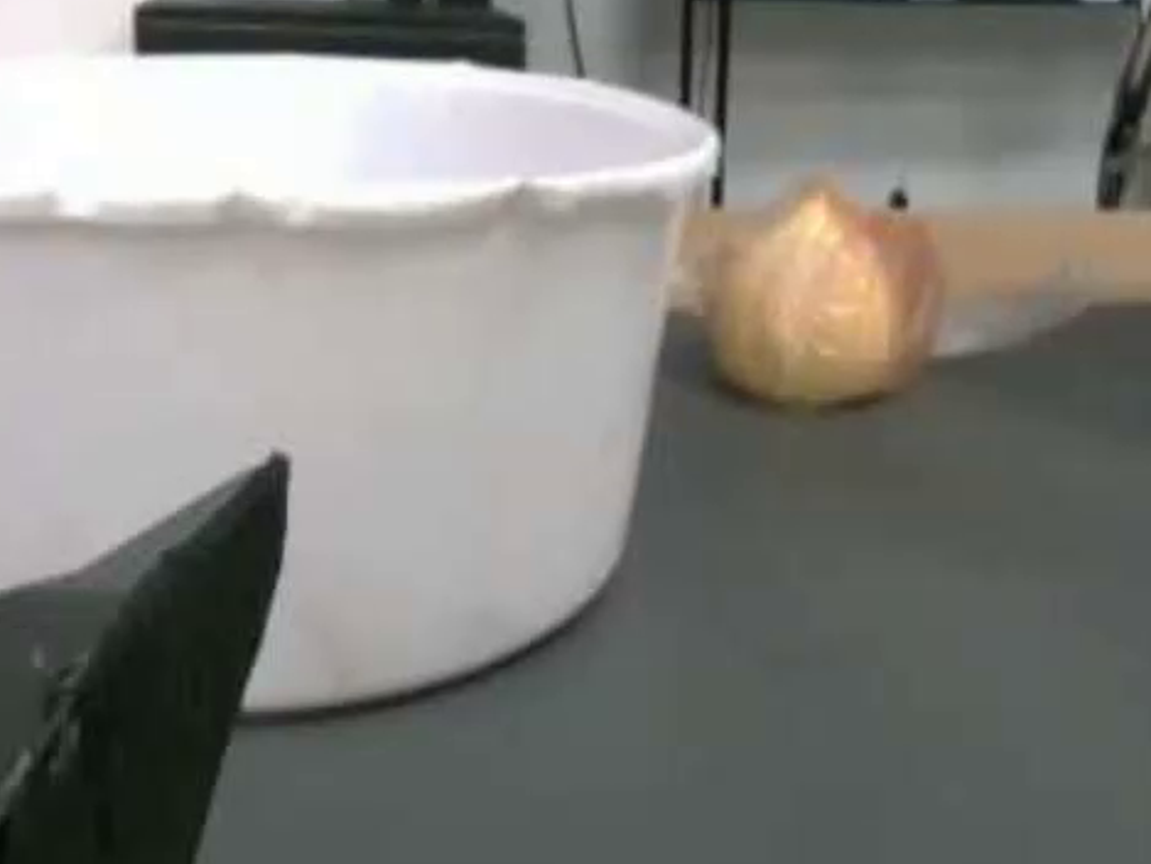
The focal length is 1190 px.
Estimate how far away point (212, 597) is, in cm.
11.2
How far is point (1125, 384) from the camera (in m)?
0.50
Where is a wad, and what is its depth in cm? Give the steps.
Position in the image: (823, 298)
Edges: (703, 297), (941, 297)
Size in the image = 941 - 703 = 238 px
Actual size: about 9.8 cm
Distance = focal length * actual size / size in the image = 1190 * 9.8 / 238 = 49.0 cm
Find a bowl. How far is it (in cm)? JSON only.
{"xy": [254, 362], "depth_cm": 23.1}
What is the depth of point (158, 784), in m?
0.10
